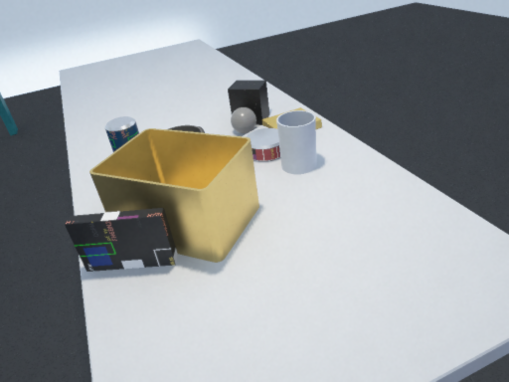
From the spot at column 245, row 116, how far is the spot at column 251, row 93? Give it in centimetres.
roughly 6.3 cm
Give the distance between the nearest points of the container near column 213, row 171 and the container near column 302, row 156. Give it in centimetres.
roughly 10.3 cm
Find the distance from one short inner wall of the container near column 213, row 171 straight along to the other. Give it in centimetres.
roughly 19.1 cm
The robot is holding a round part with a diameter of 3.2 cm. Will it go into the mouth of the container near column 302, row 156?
yes
